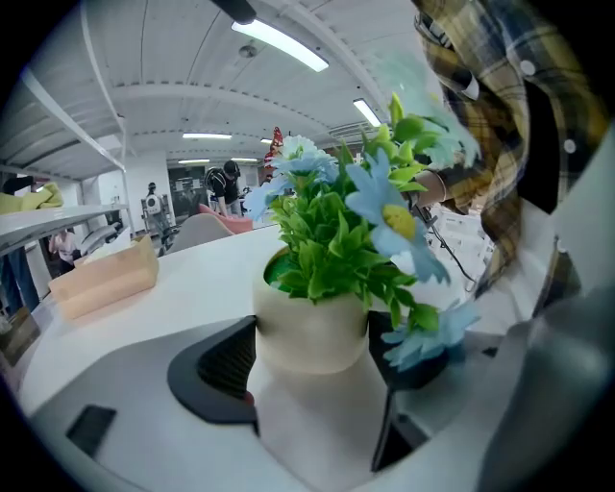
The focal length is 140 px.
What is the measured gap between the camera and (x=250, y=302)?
0.187m

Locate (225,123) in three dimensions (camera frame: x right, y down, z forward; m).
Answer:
(-2.202, -3.163, 2.760)

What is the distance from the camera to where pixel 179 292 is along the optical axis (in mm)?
186

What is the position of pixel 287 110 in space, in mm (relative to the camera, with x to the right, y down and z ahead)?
(-533, -3122, 2620)

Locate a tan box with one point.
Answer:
[101,280]

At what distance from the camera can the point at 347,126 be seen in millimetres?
3339

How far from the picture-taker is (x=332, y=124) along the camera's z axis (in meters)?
3.425

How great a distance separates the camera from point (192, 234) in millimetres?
849

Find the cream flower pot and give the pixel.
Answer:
(309, 332)

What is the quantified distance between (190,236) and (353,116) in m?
4.275

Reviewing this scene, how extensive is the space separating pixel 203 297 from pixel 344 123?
4.841 meters

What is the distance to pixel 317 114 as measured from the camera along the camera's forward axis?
2.910m

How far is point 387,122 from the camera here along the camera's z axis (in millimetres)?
2794

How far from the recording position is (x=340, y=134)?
3682 millimetres
